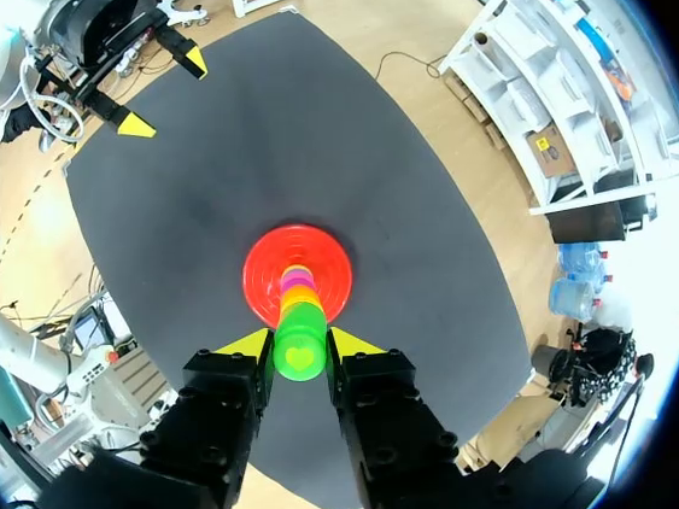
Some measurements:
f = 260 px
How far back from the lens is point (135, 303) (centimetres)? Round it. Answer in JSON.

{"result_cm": 35}

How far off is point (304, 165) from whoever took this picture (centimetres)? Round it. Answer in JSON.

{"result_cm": 40}

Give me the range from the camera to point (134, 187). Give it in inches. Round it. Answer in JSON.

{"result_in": 14}

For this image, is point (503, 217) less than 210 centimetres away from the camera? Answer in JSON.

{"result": true}

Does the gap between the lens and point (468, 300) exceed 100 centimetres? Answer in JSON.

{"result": false}

